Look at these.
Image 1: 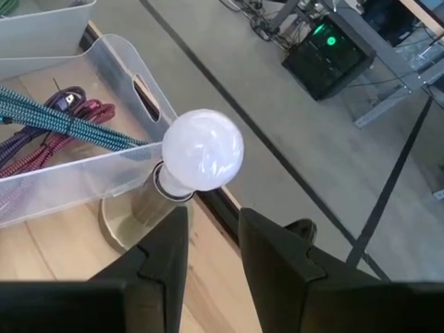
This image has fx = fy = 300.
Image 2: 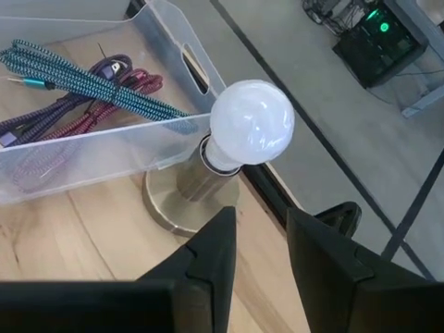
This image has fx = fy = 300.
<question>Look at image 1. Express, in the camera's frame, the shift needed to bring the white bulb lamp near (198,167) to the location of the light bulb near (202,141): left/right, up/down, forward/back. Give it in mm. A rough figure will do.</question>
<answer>2 mm right, 17 mm up and 1 mm back</answer>
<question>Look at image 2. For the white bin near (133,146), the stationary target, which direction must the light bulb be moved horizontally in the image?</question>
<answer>Left</answer>
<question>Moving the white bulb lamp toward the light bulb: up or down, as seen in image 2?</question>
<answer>Up</answer>
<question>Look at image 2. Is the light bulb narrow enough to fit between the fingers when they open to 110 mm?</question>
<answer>Yes</answer>
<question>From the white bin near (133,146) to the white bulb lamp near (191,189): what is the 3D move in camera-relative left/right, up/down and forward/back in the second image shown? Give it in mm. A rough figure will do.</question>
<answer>36 mm right, 35 mm down and 45 mm forward</answer>
